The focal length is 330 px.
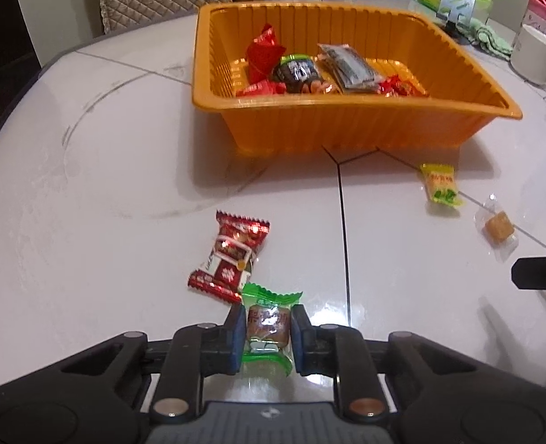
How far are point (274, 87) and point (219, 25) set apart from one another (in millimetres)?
120

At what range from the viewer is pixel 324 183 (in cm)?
25.4

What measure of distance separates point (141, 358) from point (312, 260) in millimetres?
146

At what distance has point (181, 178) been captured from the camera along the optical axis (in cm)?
25.2

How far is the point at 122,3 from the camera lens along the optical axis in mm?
801

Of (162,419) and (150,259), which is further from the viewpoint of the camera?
(150,259)

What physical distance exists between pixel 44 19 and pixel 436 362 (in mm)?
1442

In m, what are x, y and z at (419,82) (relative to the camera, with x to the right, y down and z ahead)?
(0.175, -0.167, 0.349)

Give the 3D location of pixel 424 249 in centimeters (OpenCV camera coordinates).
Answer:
(10.9, 1.9, 22.3)

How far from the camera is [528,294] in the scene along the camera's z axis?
20.3 cm

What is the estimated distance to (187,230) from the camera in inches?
8.88

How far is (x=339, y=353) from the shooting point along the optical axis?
0.275ft

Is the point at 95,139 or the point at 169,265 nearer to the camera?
the point at 169,265

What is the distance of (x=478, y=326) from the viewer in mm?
190

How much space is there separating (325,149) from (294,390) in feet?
0.625

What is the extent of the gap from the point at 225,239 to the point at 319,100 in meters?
0.105

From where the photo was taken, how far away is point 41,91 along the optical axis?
0.337 m

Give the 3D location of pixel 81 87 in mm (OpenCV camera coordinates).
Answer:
(-231, -165, 334)

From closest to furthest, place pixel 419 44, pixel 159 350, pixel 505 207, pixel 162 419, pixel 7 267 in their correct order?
pixel 162 419 → pixel 159 350 → pixel 7 267 → pixel 505 207 → pixel 419 44

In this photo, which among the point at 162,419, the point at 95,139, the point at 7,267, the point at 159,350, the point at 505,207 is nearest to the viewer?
the point at 162,419

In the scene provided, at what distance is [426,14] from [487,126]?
0.391 meters

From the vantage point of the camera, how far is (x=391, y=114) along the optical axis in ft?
0.765

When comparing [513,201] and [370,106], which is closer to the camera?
[370,106]
